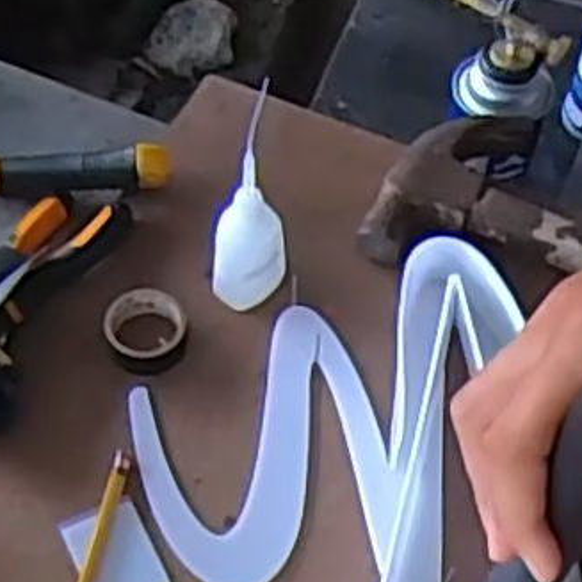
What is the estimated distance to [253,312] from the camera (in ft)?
2.086

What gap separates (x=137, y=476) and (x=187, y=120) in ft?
0.813

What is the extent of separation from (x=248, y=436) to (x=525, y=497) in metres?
0.251

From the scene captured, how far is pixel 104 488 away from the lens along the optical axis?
57.3 centimetres

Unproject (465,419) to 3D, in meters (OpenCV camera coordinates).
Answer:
(0.061, 0.045, 0.396)

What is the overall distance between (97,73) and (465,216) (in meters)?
1.065

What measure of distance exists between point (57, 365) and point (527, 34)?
1.220 feet

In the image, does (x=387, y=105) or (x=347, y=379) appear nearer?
(x=347, y=379)

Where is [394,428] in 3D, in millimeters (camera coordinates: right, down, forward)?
(54, 72, 591)

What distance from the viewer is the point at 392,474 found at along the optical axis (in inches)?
22.62

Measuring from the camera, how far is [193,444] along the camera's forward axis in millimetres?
588

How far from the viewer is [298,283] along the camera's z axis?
64.2cm

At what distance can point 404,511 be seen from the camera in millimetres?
561

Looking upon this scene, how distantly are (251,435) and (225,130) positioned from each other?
22.0cm

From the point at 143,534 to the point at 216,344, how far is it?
0.118 metres

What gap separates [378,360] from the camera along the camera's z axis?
621 millimetres

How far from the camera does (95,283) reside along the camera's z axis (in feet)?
2.082

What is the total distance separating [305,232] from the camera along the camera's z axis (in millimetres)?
670

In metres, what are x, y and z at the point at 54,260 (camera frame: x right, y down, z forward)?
(-0.133, -0.017, 0.636)
